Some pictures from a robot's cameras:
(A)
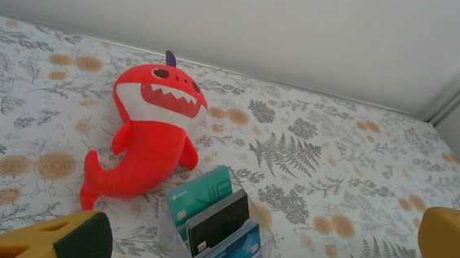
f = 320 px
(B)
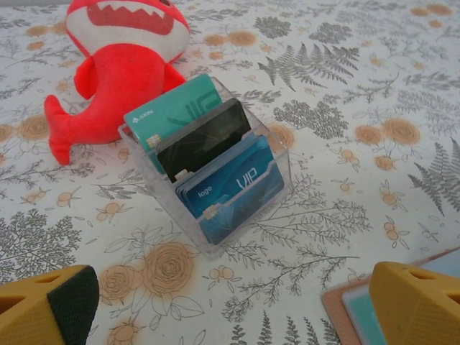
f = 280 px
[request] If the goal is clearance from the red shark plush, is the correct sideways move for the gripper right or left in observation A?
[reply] right
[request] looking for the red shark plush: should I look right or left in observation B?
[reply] left
